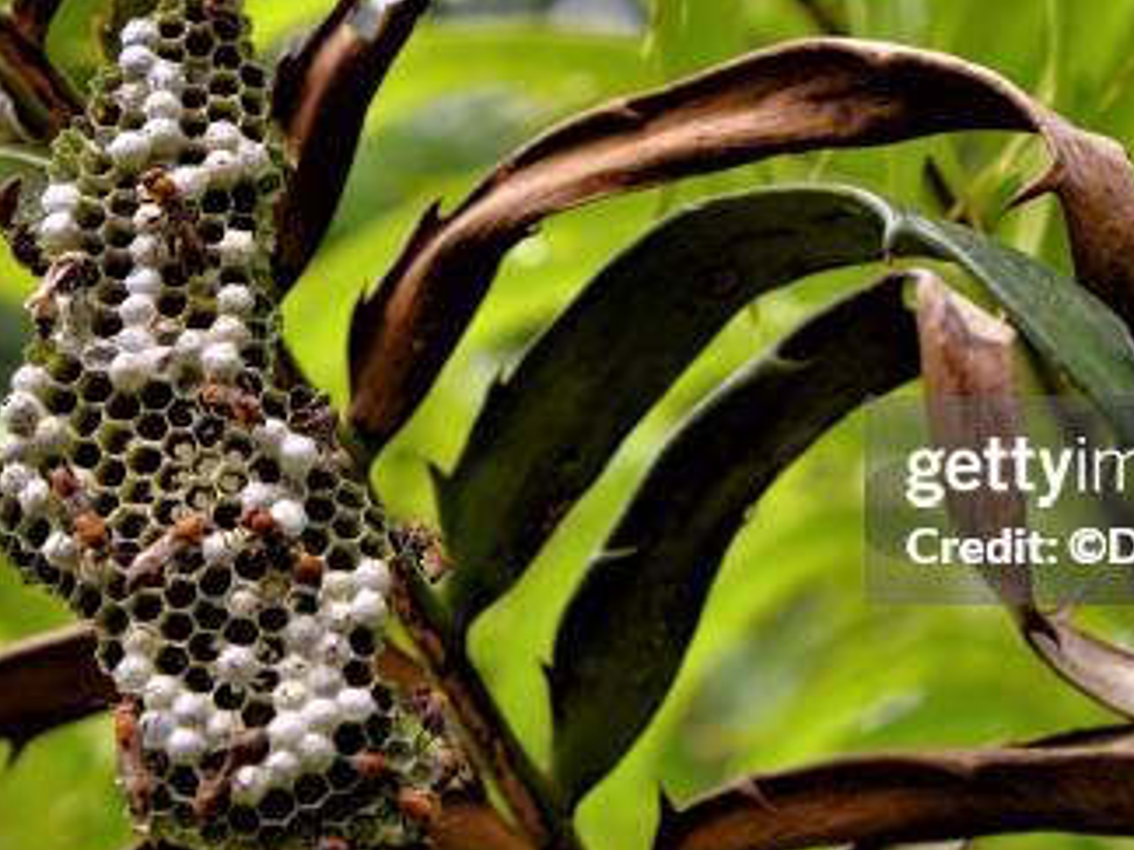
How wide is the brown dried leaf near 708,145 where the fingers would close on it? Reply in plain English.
That'd be about 1.5 cm.
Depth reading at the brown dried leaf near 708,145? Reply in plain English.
62.1 cm from the camera.
